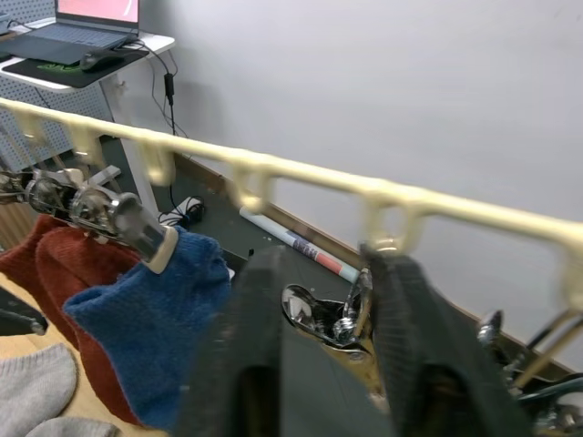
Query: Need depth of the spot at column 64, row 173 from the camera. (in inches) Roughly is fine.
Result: 6
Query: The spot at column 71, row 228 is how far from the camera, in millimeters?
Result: 182
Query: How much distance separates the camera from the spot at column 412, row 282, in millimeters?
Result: 80
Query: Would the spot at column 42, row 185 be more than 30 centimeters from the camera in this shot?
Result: no
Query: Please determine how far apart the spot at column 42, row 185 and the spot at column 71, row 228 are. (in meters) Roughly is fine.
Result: 0.04
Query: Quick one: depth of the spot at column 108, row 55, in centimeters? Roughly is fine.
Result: 91
